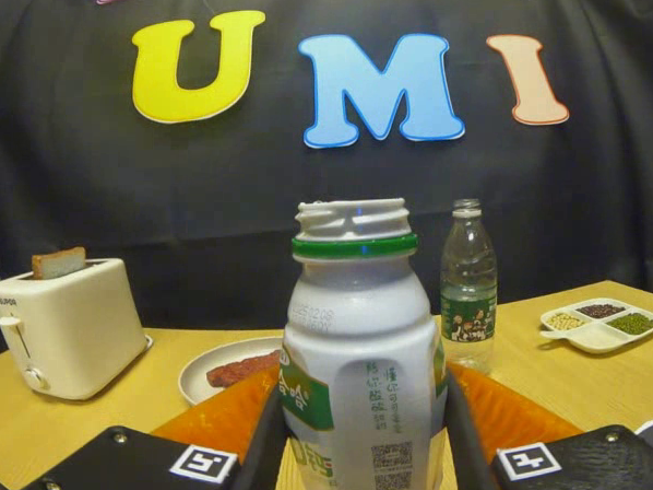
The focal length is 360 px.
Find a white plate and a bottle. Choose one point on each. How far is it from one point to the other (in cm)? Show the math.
White plate: at (234, 351), depth: about 34.5 cm
Bottle: at (466, 256), depth: about 31.3 cm
Gap across the image: about 26.6 cm
Depth gap = 34.5 - 31.3 = 3.2 cm
Distance = sqrt(gap across the image^2 + depth gap^2) = sqrt(26.6^2 + 3.2^2) = 26.8 cm
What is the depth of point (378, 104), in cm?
67.9
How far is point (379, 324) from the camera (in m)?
0.094
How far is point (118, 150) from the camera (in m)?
0.577
